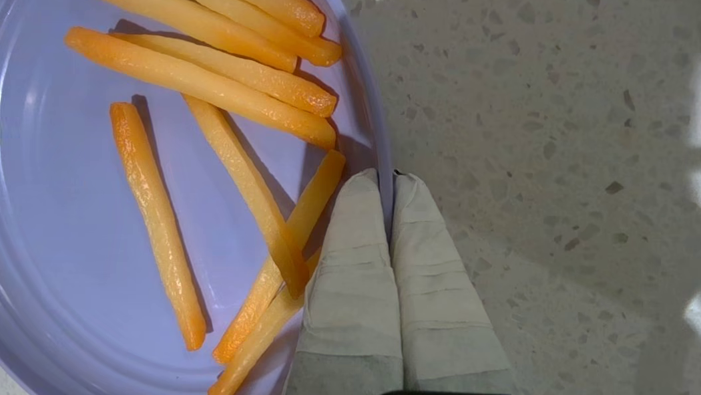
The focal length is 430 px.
Seen from the camera, the surface at (5, 55) lies further off than the surface at (595, 74) by about 6.7 cm.
The distance between the lens and the surface at (655, 357) is 11.8 cm.
Given the surface at (14, 180) and the surface at (135, 141), the farther one from the lens is the surface at (14, 180).
The vector from the surface at (655, 357) to the surface at (599, 239) has a length of 3.6 cm.
